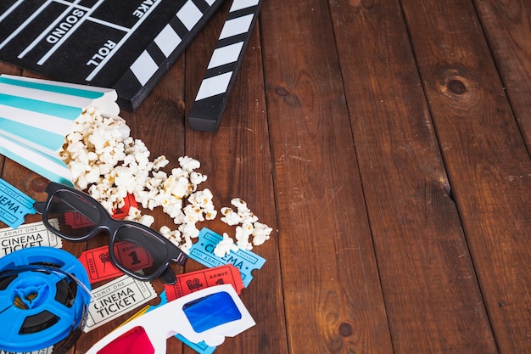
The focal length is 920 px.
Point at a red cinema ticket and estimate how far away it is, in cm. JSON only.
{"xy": [204, 281], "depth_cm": 87.1}
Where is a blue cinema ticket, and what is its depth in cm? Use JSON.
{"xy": [231, 258], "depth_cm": 88.6}
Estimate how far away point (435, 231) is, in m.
0.917
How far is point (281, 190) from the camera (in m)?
0.934
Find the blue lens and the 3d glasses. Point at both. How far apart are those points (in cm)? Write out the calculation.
Blue lens: at (211, 311), depth ~ 84.9 cm
3d glasses: at (124, 234), depth ~ 87.7 cm
Gap in the image plane ~ 11.0 cm
Depth gap = 87.7 - 84.9 = 2.8 cm
Distance = sqrt(gap in the image plane**2 + depth gap**2) = sqrt(11.0**2 + 2.8**2) = 11.4 cm
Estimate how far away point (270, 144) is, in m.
0.969
